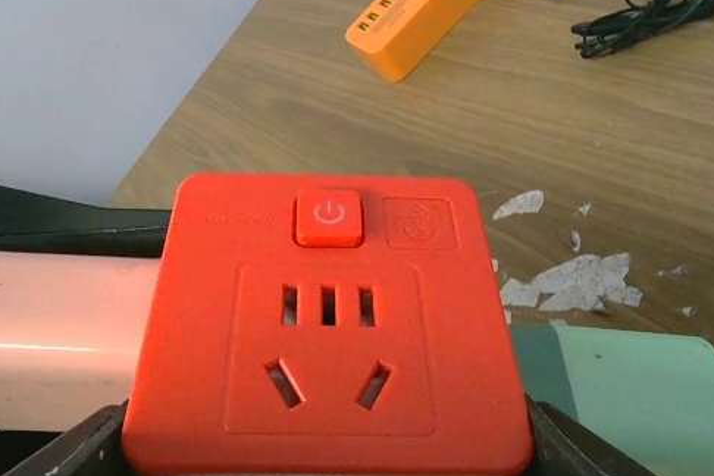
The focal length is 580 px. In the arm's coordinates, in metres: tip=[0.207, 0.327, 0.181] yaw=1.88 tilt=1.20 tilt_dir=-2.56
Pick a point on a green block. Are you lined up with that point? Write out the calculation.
Green block: at (632, 406)
Going straight down, the gripper lands at: (328, 436)
Error right in the image ≈ 0.041 m
Error up in the image ≈ 0.005 m
Image right, in the arm's axes = (cos(yaw), sin(yaw)) = (cos(1.88), sin(1.88)) = (-0.304, 0.953)
Image up, in the arm's axes = (-sin(yaw), cos(yaw)) = (-0.953, -0.304)
Move = error right × image right + error up × image up = 0.041 × (-0.304, 0.953) + 0.005 × (-0.953, -0.304) = (-0.017, 0.038) m
Target = tip + move = (0.207, 0.327) + (-0.017, 0.038) = (0.190, 0.365) m
Length of the move = √((-0.017)² + 0.038²) = 0.042 m
Lined up (within 0.02 m)? 0.042 ≥ 0.02, so no
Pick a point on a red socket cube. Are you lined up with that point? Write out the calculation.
Red socket cube: at (326, 323)
Going straight down, the gripper lands at: (328, 436)
Error right in the image ≈ 0.007 m
Error up in the image ≈ 0.015 m
Image right, in the arm's axes = (cos(yaw), sin(yaw)) = (cos(1.88), sin(1.88)) = (-0.304, 0.953)
Image up, in the arm's axes = (-sin(yaw), cos(yaw)) = (-0.953, -0.304)
Move = error right × image right + error up × image up = 0.007 × (-0.304, 0.953) + 0.015 × (-0.953, -0.304) = (-0.016, 0.002) m
Target = tip + move = (0.207, 0.327) + (-0.016, 0.002) = (0.191, 0.329) m
Length of the move = √((-0.016)² + 0.002²) = 0.016 m
Lined up (within 0.02 m)? 0.016 < 0.02, so yes
